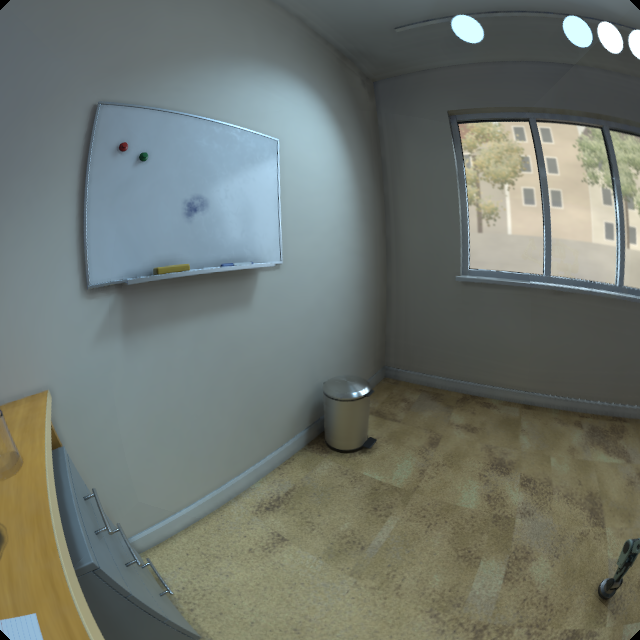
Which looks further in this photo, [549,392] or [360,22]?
[549,392]

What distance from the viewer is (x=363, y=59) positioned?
4.349 ft

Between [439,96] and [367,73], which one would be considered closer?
[439,96]

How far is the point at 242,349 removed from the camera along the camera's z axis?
1.017 metres

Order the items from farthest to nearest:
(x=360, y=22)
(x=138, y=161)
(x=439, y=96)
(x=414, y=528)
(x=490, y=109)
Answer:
1. (x=439, y=96)
2. (x=490, y=109)
3. (x=360, y=22)
4. (x=414, y=528)
5. (x=138, y=161)

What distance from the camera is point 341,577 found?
621mm

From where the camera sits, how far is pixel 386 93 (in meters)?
1.612

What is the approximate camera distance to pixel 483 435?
1299 millimetres

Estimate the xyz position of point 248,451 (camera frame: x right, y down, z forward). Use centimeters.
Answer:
(-32.2, 59.2, 108.1)

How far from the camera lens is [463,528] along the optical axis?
74.1 centimetres

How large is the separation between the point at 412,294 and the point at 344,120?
133.2cm

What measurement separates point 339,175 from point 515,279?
137.1 centimetres

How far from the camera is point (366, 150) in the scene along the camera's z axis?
63.94 inches

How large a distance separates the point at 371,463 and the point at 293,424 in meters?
0.456

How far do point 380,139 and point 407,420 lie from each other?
2.097 m

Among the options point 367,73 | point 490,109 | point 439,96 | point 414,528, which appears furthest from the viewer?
point 367,73

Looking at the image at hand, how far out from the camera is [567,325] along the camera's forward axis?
4.123 ft

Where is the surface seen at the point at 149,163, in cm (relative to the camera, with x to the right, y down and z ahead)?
(-51.6, -47.4, 60.1)

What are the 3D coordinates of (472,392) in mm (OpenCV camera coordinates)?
(1159, 551, 1764)

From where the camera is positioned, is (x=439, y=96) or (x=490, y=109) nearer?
(x=490, y=109)

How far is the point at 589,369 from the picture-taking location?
116.9 centimetres

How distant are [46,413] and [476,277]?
2.162 metres

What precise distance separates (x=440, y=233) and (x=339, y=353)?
1.105 m
